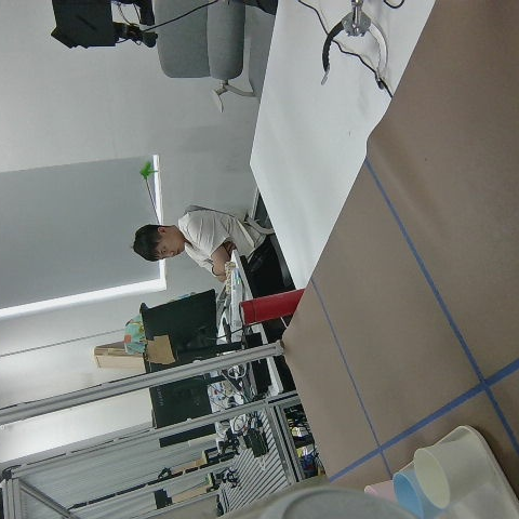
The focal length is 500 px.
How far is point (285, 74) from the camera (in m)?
1.346
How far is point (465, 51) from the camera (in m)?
0.571
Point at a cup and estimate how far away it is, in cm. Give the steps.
Position in the image: (454, 467)
Edges: (420, 484), (485, 451)
Size in the image = sqrt((485 - 420)^2 + (484 - 451)^2) = 73 px
True size: about 9.9 cm
Distance from the camera = focal length * true size / size in the image = 500 * 9.9 / 73 = 67.8 cm
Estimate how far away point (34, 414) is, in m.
1.247
